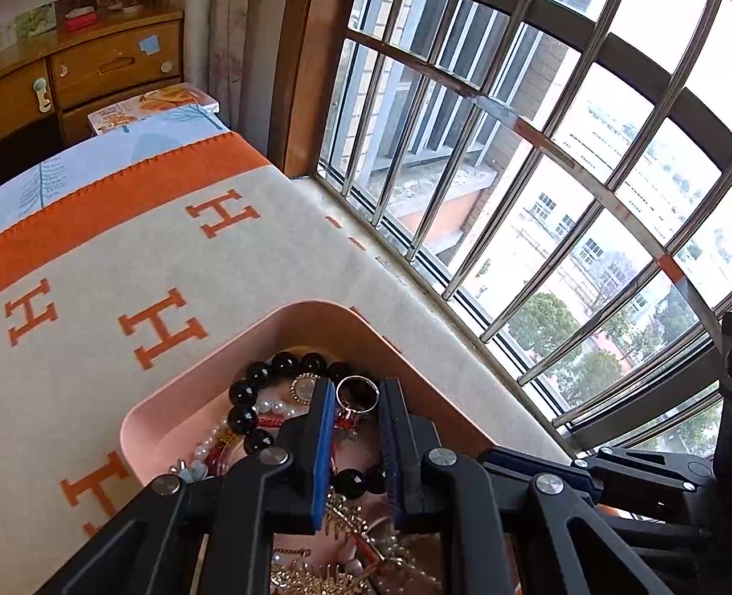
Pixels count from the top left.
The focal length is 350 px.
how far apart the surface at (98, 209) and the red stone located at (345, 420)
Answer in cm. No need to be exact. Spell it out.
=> twenty-seven centimetres
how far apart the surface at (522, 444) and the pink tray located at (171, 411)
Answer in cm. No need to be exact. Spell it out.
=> twenty-one centimetres
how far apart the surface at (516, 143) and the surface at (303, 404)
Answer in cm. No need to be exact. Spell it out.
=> fifty centimetres
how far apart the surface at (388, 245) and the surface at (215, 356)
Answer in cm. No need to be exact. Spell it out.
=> sixty-seven centimetres
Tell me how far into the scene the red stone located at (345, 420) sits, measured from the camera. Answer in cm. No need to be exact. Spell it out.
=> eighteen centimetres
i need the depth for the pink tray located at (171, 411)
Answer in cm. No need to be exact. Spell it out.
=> fourteen centimetres
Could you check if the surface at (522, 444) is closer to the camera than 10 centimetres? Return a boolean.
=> false
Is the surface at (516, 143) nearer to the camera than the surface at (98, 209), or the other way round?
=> the surface at (98, 209)
